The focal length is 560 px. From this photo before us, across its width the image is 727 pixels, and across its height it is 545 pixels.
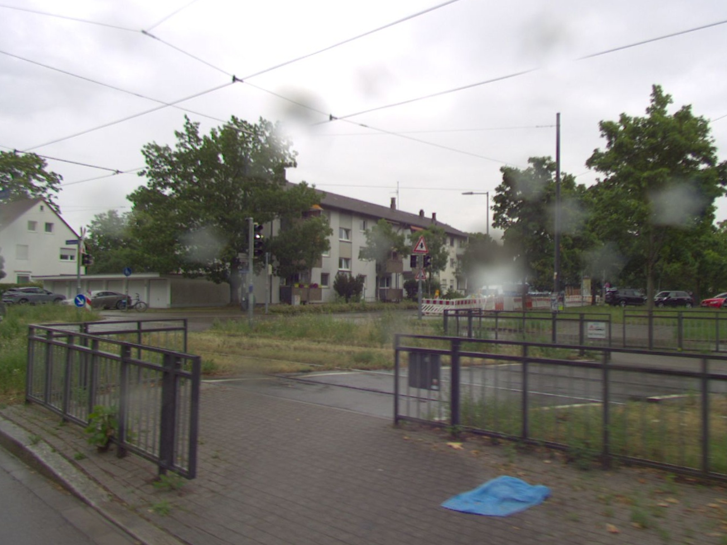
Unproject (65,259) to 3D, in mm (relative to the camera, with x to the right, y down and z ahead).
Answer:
(-34463, -1443, 66653)

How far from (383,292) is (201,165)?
871 inches

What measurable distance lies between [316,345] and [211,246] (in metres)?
24.0

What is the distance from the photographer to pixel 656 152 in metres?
21.8

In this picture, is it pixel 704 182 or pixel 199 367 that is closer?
pixel 199 367

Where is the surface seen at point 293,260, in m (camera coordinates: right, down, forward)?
(-4.69, -0.76, 37.70)

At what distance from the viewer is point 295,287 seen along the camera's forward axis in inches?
1776

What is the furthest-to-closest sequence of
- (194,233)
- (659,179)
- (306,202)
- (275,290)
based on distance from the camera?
(275,290) > (194,233) > (306,202) > (659,179)

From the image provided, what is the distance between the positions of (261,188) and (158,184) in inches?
264

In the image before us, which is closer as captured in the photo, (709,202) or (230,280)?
(709,202)

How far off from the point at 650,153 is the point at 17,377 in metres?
23.4

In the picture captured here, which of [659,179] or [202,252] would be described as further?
[202,252]

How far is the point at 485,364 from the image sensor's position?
419 inches

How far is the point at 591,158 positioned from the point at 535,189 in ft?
19.3

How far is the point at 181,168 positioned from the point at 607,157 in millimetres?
26922

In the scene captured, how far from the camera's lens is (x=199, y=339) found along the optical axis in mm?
16320

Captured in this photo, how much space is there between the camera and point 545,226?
30.9 metres

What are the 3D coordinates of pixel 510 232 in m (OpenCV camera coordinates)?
(8.45, -2.20, 31.46)

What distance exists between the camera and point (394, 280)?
2390 inches

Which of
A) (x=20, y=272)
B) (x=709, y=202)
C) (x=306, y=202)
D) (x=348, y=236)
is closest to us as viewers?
(x=709, y=202)

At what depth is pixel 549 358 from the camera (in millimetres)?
11185

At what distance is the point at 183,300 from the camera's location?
42978 mm

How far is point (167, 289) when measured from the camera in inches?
1657
